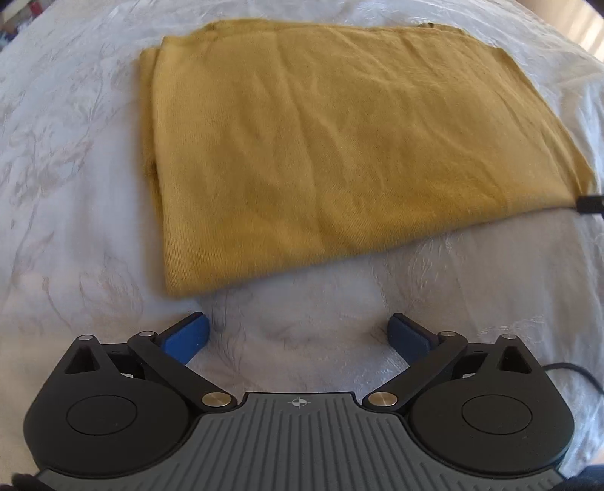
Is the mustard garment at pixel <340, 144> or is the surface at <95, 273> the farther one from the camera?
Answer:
the mustard garment at pixel <340, 144>
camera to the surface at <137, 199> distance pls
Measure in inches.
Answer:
roughly 5.5 in
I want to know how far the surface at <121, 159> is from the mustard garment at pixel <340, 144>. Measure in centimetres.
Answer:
roughly 13.9 cm
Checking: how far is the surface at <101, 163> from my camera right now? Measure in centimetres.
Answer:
roughly 14.7 cm
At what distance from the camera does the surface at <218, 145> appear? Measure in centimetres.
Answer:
roughly 15.0 cm
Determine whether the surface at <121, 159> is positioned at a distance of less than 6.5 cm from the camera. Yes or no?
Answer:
no
